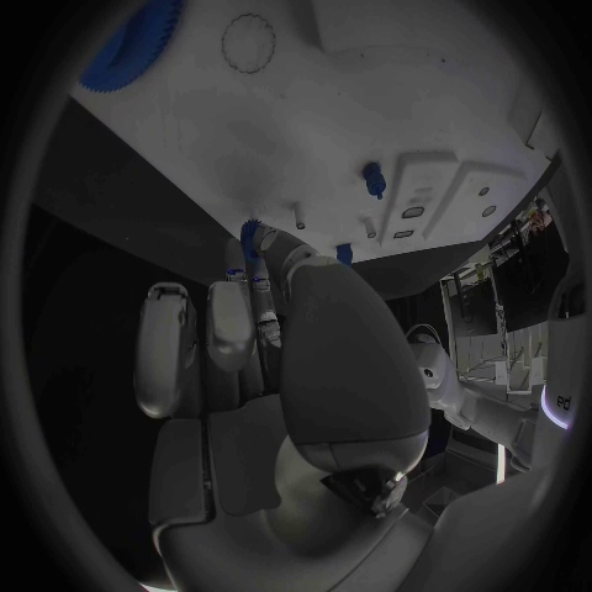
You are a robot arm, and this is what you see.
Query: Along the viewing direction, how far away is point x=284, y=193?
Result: Roughly 12.2 centimeters.
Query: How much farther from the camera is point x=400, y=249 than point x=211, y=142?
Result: Roughly 14.1 centimeters.
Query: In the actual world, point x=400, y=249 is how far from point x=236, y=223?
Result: Roughly 22.8 centimeters.
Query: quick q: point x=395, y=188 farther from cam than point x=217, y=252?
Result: No.
